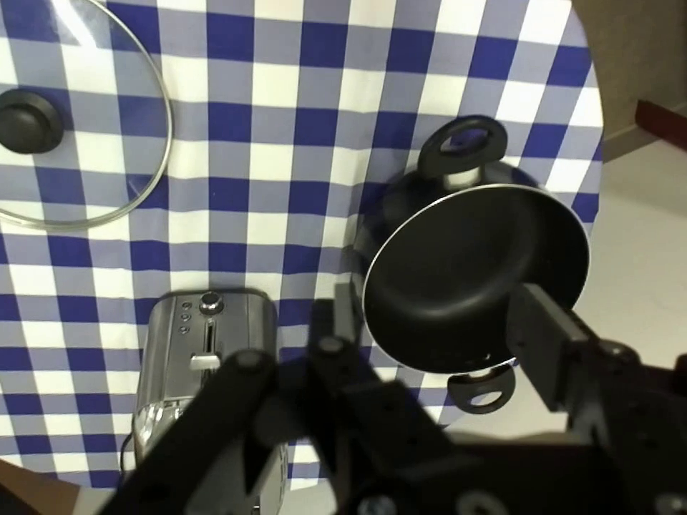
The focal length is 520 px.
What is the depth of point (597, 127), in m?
0.578
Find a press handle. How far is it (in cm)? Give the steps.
Location: (468, 387)
Opposite edges: (451, 398), (514, 384)
Size in the image = √((514 - 451)² + (398 - 384)²) = 65 px
True size ≈ 8.7 cm
Distance from the camera = focal length · true size / size in the image = 520 · 8.7 / 65 = 69.6 cm
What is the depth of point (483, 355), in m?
0.618
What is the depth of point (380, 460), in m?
0.086
